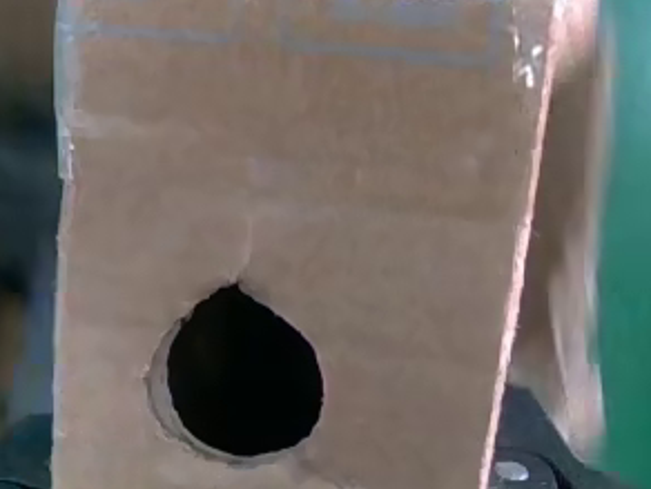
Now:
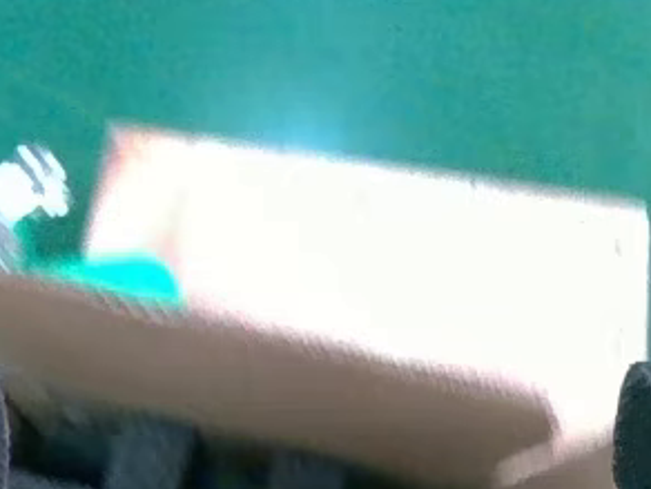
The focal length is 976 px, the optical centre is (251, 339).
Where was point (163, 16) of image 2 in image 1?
out of view
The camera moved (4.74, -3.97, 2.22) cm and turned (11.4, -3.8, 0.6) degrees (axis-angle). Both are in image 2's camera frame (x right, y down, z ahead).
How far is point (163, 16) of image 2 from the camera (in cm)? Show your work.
In image 1: out of view, so can't triangulate
Depth ≈ 54.4 cm
